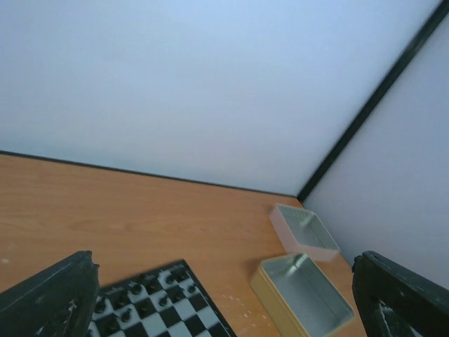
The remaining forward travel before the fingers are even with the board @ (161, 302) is 254 millimetres.
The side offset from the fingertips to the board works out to 107 millimetres left.
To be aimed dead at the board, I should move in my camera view down.
